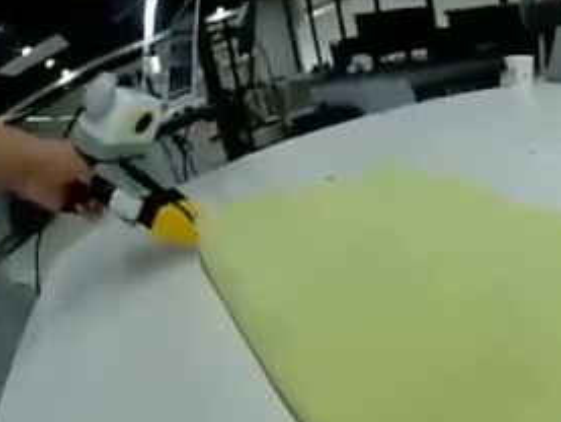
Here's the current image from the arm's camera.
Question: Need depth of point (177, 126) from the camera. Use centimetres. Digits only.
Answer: 86.7

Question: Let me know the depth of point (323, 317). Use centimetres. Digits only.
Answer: 22.8

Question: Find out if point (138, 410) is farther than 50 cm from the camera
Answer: no

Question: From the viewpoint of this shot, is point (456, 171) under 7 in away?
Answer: no

